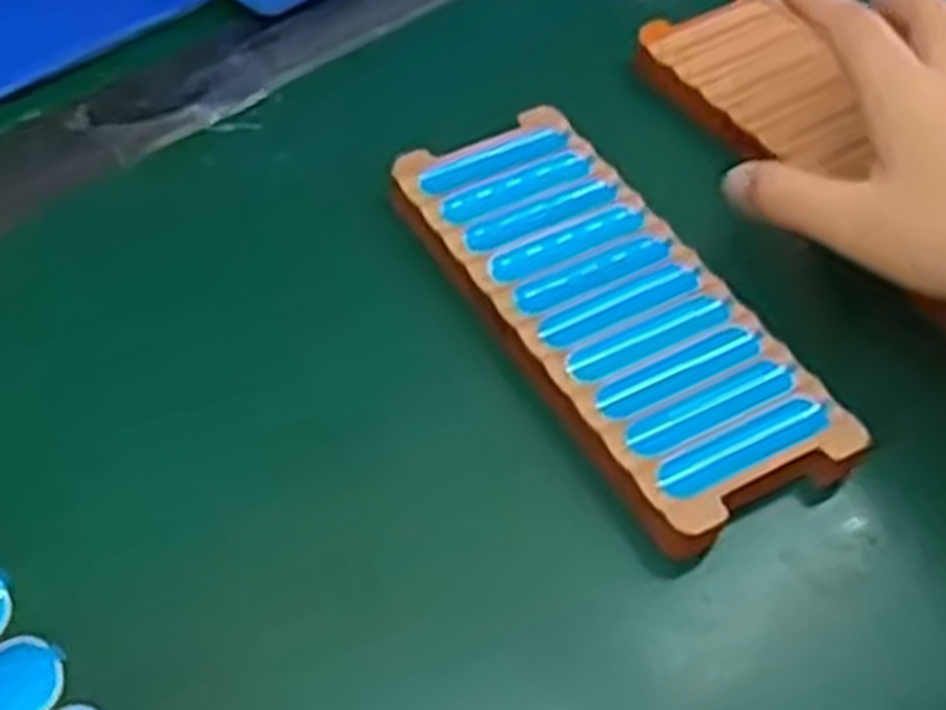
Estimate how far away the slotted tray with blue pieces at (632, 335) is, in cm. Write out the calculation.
Edges: (415, 149), (751, 503)
Actual span: about 16.6 cm
Span in the image = sqrt((751 - 415)^2 + (503 - 149)^2) = 488 px
Focal length: about 1230 px
Depth = focal length * actual span / span in the image = 1230 * 16.6 / 488 = 41.8 cm
